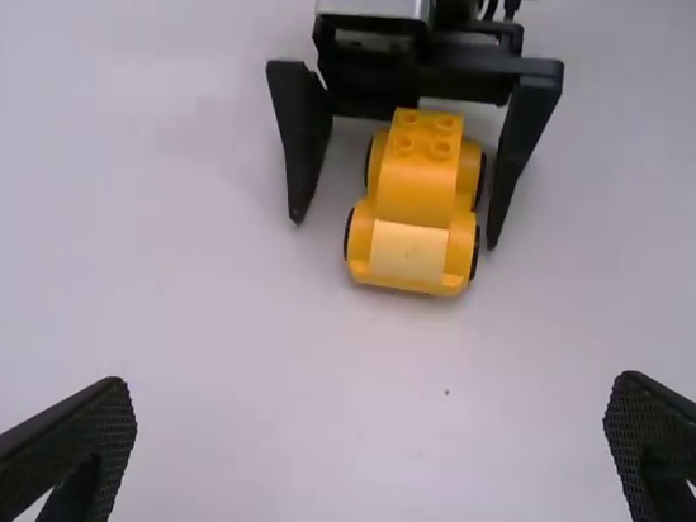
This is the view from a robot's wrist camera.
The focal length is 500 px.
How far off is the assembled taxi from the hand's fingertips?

0.121 m.

